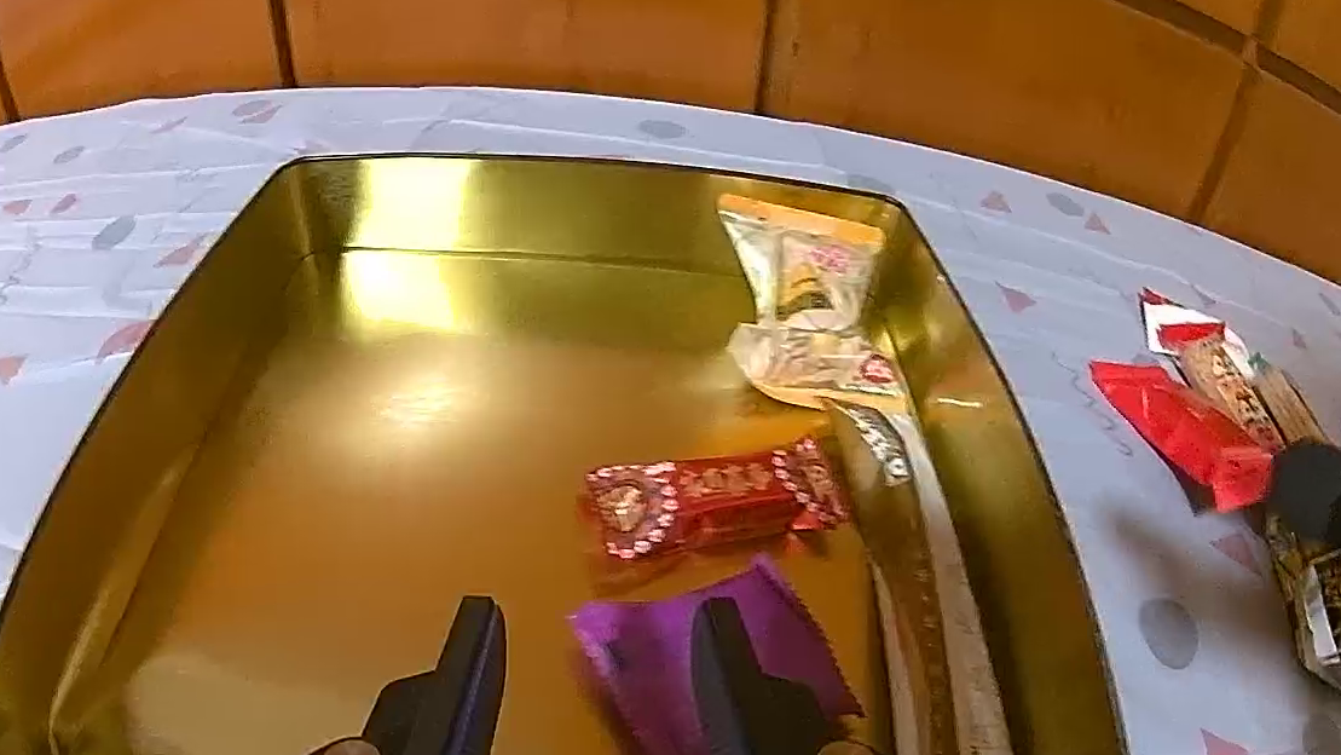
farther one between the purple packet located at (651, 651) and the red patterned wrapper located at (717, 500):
red patterned wrapper
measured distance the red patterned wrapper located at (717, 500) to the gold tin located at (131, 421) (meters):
0.188
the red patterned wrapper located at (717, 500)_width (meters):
0.029
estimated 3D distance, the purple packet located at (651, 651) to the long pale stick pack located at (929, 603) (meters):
0.084
